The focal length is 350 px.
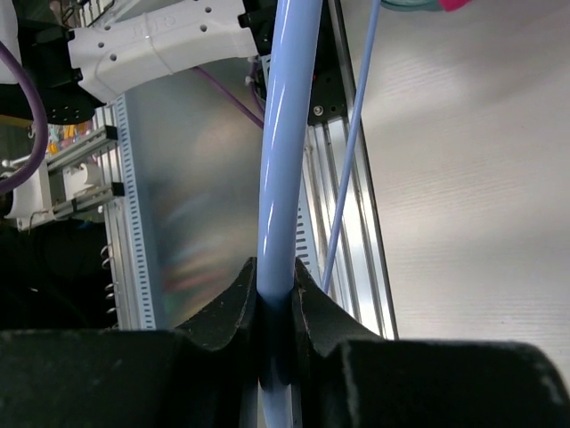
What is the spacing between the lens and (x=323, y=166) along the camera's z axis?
1.572 feet

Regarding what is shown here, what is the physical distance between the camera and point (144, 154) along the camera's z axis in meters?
0.689

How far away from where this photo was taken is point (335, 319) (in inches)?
3.29

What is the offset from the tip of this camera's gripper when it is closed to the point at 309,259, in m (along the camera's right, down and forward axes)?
(0.038, 0.039, 0.346)

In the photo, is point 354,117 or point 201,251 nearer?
point 354,117

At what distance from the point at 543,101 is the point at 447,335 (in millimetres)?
269

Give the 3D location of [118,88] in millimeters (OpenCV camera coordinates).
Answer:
(-190, -146, 393)

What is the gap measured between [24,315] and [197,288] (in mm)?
583

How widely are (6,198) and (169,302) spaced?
1.631 feet

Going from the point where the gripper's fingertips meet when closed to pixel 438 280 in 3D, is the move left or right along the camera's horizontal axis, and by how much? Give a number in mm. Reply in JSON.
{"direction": "right", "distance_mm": 183}

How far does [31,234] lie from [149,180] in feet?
1.395

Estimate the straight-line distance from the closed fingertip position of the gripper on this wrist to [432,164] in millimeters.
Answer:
320

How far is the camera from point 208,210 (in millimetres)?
600

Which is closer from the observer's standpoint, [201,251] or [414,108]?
[414,108]

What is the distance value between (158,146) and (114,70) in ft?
1.000

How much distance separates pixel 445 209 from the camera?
0.399m

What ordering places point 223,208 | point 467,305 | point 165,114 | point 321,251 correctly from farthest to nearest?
point 165,114 > point 223,208 > point 321,251 > point 467,305

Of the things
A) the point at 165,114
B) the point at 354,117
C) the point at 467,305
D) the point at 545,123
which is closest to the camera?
the point at 545,123

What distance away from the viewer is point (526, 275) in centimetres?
35.8

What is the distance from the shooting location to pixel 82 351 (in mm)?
33

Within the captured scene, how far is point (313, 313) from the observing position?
8.8 centimetres

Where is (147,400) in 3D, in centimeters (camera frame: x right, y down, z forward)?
(-1.2, 1.7, 3.1)

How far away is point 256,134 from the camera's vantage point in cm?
54.1

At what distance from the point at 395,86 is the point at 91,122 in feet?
2.222

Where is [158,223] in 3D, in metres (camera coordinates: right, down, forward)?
(-0.246, 0.012, 0.675)

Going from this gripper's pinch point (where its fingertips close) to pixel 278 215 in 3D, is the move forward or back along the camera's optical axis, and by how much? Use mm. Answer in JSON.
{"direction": "back", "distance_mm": 53}

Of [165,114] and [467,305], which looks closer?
[467,305]
